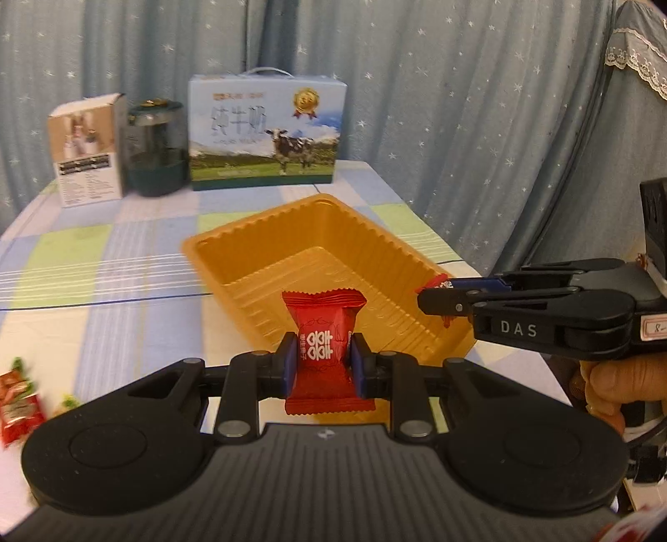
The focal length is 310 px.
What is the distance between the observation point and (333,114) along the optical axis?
0.52 metres

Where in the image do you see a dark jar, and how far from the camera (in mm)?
[156, 154], 455 mm

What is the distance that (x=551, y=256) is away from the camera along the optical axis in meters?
1.12

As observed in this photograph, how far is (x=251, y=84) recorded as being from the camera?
17.45 inches

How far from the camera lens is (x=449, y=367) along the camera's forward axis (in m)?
0.09

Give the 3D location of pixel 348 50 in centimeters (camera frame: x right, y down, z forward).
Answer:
(5.4, -51.2, 61.7)

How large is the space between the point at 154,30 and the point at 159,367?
724 millimetres

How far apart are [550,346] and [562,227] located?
52.99 inches

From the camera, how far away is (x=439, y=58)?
66.1 cm

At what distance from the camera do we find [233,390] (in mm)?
76

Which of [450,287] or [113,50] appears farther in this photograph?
[113,50]

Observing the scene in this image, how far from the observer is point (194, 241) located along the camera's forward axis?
0.31 meters

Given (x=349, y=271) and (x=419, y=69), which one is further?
(x=419, y=69)

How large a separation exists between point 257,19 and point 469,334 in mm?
668

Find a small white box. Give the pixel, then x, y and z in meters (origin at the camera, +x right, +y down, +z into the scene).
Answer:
[86,149], at (-0.416, -0.199, 0.396)

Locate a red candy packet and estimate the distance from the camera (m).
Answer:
[322, 329], 0.142 m

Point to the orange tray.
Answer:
(292, 250)

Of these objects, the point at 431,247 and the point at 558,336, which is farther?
the point at 431,247

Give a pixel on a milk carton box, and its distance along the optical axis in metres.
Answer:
(267, 134), 0.508 metres

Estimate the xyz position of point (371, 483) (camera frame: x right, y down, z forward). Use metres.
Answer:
(0.008, 0.039, 0.045)

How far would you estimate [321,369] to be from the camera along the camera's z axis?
13.4cm

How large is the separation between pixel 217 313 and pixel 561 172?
1336mm
